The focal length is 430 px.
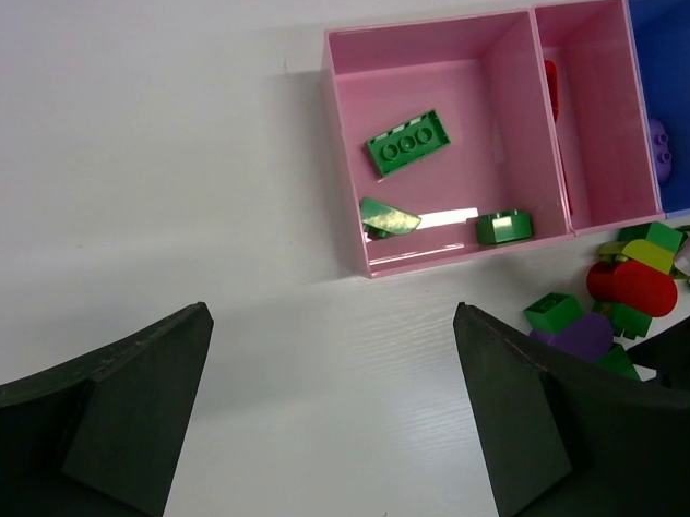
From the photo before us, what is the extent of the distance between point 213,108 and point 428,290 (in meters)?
0.229

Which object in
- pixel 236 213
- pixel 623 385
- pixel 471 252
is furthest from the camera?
pixel 236 213

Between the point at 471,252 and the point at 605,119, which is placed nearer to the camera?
the point at 471,252

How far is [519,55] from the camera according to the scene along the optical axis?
0.323 metres

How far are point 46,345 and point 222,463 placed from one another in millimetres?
161

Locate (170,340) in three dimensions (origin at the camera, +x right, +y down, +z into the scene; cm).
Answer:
(-4.8, 2.3, 11.9)

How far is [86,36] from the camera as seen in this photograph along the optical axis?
0.330m

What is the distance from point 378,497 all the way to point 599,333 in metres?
0.227

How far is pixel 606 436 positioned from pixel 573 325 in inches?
12.49

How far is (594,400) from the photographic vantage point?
0.065 m

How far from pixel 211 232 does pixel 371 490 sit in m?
0.247

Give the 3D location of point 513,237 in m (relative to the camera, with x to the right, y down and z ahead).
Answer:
(0.132, -0.017, 0.334)

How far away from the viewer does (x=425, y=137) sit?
35.1cm

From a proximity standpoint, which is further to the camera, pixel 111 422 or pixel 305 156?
pixel 305 156

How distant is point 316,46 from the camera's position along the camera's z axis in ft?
1.153

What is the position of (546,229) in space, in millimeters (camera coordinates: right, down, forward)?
(153, -22, 322)

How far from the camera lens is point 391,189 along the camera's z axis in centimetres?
35.4

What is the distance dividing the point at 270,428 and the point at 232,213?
17.4 cm

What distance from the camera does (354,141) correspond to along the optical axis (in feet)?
1.150

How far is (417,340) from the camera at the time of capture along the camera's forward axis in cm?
35.7

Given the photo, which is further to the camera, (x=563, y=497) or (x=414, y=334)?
(x=414, y=334)

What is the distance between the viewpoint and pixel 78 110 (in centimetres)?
32.9

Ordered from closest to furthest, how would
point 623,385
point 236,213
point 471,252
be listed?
point 623,385 → point 471,252 → point 236,213
